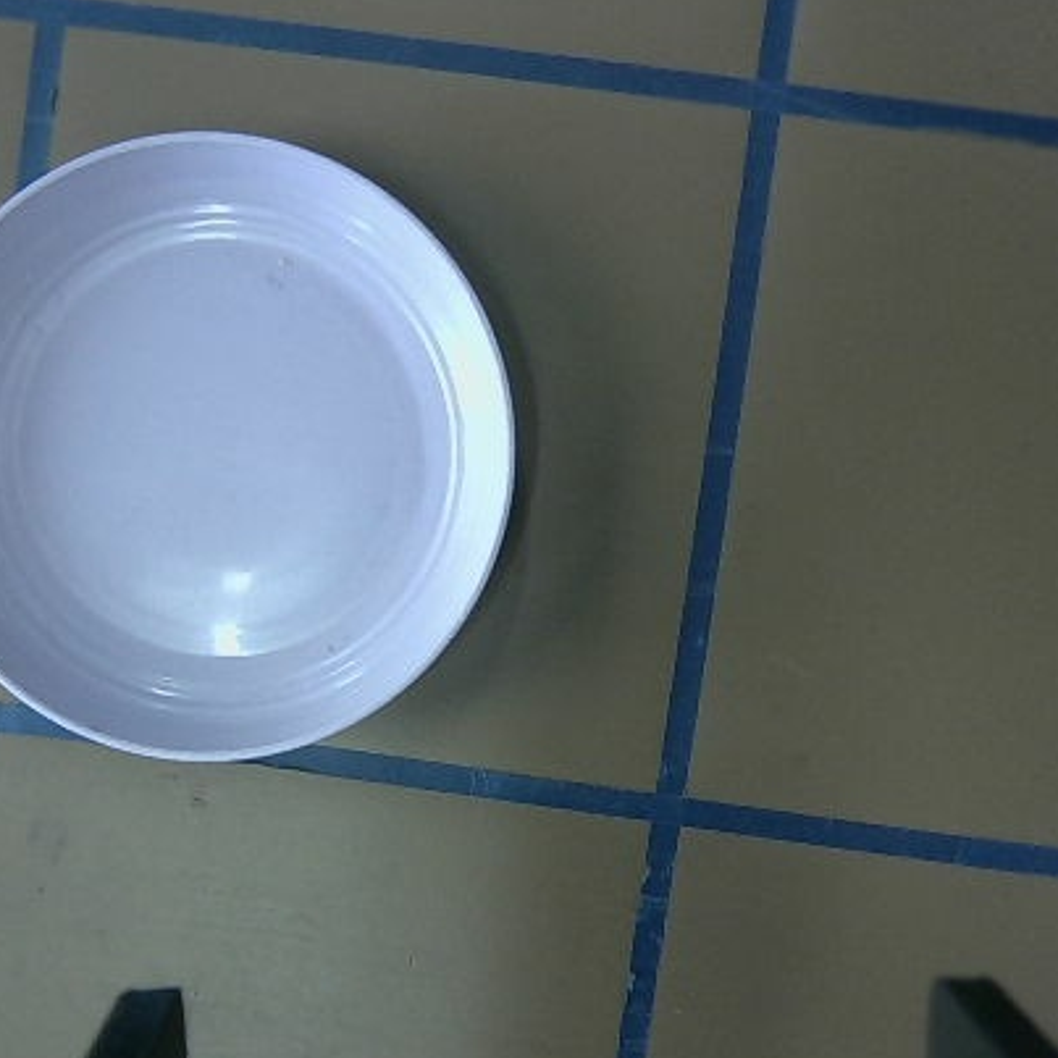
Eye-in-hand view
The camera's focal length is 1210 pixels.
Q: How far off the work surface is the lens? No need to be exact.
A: The camera is 413 millimetres above the work surface.
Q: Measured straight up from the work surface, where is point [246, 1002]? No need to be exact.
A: Relative to the work surface, the height of point [246, 1002] is 0 millimetres.
